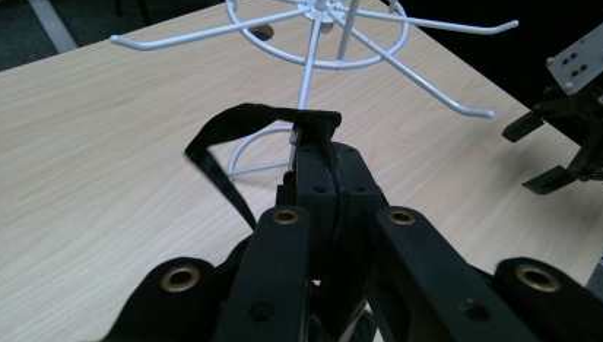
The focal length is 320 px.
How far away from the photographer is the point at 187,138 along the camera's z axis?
1.189 ft

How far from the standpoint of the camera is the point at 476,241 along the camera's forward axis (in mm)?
345

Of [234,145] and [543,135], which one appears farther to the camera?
[543,135]

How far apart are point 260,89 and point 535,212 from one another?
373 millimetres

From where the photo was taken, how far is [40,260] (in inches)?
10.90

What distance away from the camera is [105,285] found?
274 mm

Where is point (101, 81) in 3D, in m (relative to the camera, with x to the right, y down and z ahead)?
(-0.246, -0.110, 0.388)

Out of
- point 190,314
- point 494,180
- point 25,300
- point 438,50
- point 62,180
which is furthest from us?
point 438,50

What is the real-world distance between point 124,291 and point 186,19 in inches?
15.10

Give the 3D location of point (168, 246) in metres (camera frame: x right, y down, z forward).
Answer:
(-0.125, 0.071, 0.298)

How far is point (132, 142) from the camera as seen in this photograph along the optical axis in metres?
0.350

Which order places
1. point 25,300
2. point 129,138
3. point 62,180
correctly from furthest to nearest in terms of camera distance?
point 129,138 > point 62,180 > point 25,300

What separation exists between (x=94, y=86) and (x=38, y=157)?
105 millimetres

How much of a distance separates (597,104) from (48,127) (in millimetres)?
548

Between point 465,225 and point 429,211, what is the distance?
42 mm

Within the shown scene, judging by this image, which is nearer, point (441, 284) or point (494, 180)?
point (441, 284)

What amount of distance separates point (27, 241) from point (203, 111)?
212 mm

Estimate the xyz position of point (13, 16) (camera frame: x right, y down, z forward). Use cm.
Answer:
(-116.0, -62.2, 128.1)

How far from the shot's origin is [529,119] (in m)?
0.371

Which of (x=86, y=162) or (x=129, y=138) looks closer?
(x=86, y=162)

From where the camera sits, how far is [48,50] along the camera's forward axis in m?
1.223

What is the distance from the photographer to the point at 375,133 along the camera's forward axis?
40.5 cm

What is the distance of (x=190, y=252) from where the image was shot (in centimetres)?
29.7
